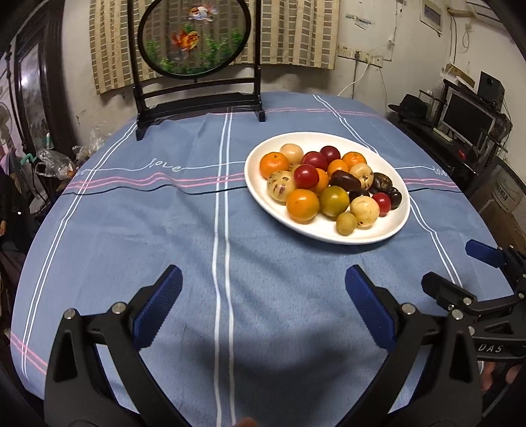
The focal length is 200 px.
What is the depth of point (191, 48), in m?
0.375
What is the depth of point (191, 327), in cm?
15.8
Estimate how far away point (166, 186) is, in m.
0.282
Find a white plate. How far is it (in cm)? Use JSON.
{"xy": [273, 144], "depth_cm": 33.8}
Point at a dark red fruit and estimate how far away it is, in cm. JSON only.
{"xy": [316, 159], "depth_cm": 28.5}
